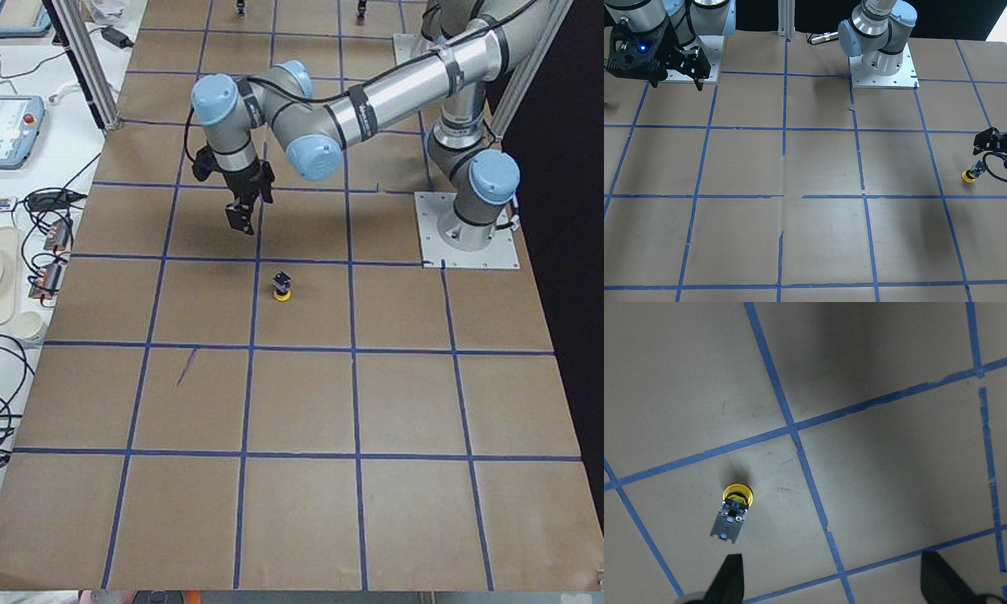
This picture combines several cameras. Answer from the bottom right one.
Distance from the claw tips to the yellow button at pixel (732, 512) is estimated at 20.9 cm.
